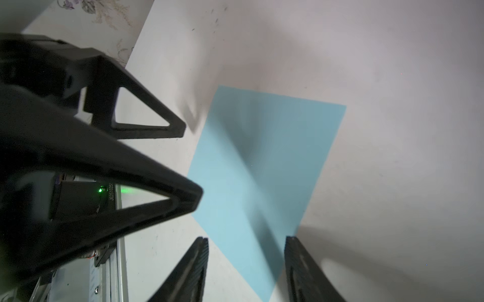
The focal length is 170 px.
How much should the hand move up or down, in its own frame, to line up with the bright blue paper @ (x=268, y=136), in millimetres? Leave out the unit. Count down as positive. -42
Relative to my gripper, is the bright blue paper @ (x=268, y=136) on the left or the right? right
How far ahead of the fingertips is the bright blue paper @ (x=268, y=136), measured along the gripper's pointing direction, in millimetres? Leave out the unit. 49
